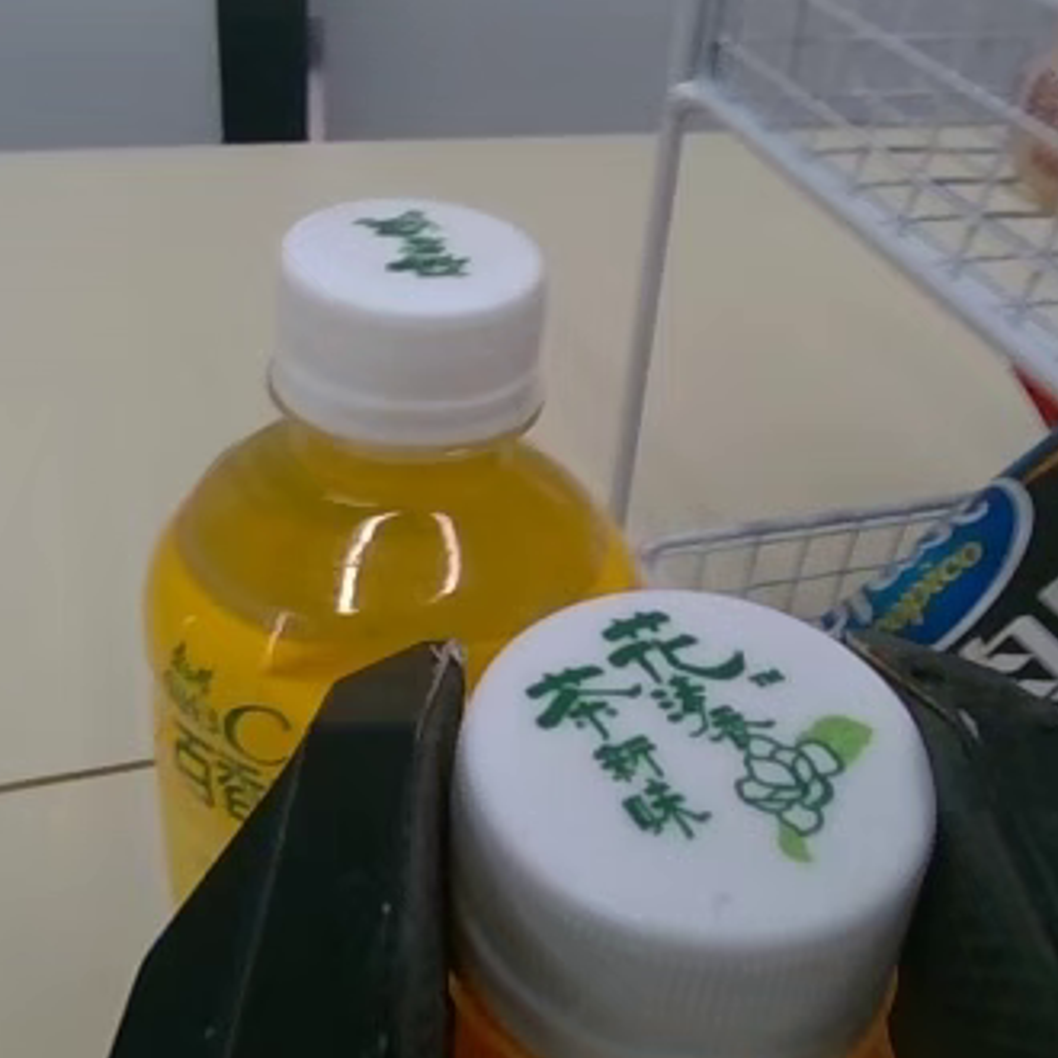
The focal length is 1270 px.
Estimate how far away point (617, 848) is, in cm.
7.3
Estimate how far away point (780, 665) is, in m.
0.09
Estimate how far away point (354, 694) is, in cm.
8.2
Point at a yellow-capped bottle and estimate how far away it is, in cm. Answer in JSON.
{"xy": [386, 520], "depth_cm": 13.9}
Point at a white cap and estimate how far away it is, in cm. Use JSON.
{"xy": [690, 787], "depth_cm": 7.7}
